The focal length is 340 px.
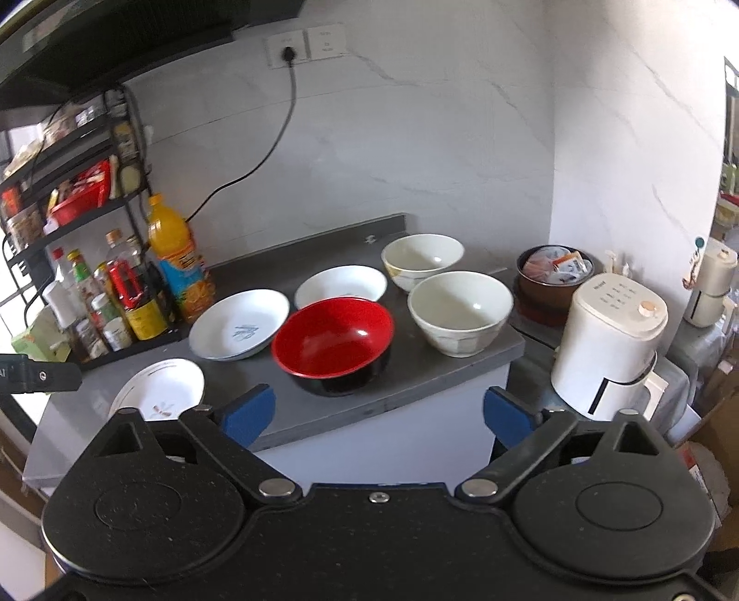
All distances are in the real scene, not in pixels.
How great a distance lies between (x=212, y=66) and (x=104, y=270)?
19.73 inches

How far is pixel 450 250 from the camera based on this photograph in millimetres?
656

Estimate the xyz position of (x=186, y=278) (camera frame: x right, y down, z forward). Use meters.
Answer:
(-0.390, -0.055, 0.610)

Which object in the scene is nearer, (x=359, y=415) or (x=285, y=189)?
(x=359, y=415)

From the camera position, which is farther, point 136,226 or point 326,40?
point 326,40

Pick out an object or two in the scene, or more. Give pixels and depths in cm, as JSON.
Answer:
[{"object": "red bowl", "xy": [333, 340], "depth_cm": 52.6}, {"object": "white kettle-like machine", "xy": [609, 345], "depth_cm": 51.8}]

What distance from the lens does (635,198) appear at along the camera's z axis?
2.322 feet

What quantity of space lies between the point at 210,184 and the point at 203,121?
15.4 cm

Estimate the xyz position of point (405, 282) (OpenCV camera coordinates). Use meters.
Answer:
(0.044, -0.041, 0.604)

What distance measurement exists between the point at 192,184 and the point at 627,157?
111.4cm

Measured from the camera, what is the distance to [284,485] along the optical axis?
2.18 inches

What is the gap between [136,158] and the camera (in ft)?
1.819

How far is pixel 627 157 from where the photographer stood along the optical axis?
68.5cm

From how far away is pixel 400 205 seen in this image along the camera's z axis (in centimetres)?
88.0

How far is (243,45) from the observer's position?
1.785ft

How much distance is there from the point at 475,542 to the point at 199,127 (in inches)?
32.73

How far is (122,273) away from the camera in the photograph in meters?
0.531
